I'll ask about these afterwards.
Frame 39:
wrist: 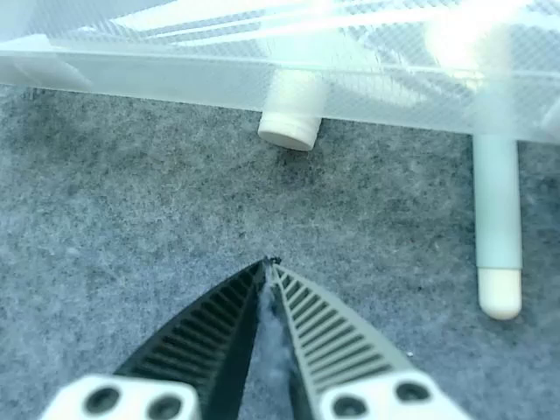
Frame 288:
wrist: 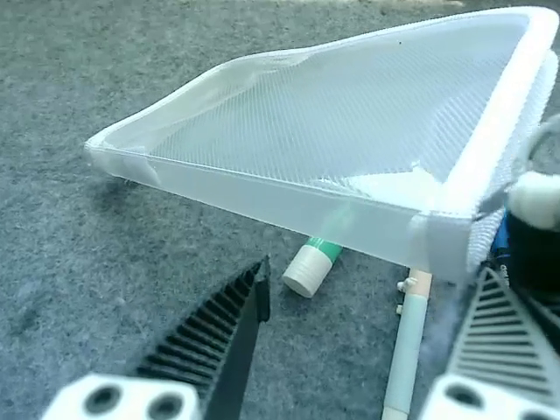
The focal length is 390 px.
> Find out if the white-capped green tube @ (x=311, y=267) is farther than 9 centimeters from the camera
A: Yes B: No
A
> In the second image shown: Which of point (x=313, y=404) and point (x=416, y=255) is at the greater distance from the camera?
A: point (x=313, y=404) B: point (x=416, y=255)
A
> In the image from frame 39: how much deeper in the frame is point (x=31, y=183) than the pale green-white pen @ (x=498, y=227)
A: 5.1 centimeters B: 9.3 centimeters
A
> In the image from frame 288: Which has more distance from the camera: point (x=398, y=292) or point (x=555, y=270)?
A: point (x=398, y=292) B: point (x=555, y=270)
A
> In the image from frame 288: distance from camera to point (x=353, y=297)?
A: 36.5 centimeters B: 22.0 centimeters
B
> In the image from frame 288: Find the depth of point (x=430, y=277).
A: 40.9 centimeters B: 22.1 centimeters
B
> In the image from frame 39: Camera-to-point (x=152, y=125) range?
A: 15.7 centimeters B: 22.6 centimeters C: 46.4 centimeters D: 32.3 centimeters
A
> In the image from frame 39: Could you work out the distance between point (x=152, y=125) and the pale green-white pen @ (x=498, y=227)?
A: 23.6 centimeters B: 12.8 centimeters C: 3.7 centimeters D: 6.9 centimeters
B
